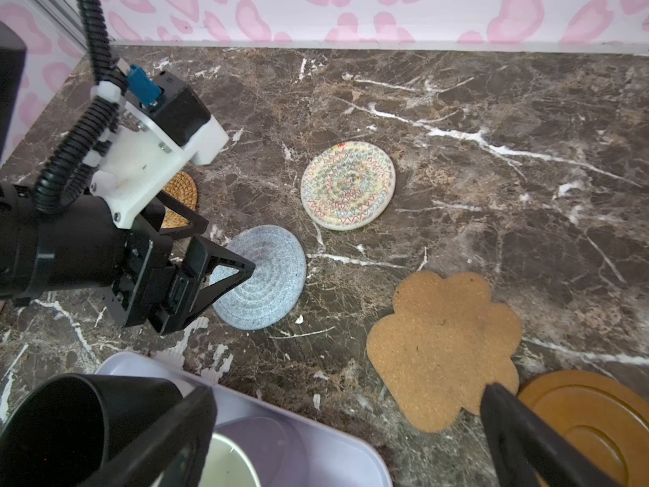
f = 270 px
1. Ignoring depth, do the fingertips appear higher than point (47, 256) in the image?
No.
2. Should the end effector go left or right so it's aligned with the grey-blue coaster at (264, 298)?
left
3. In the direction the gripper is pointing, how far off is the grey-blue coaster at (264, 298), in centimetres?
16
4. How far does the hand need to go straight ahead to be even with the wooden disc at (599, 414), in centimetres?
6
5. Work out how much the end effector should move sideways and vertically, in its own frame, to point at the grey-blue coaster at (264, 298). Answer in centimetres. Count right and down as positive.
[-8, 8]
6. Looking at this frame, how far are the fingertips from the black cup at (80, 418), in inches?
9
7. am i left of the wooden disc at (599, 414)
Yes.
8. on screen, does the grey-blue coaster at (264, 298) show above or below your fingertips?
Above.
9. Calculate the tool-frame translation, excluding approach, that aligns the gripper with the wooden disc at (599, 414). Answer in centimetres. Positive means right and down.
[18, 10]
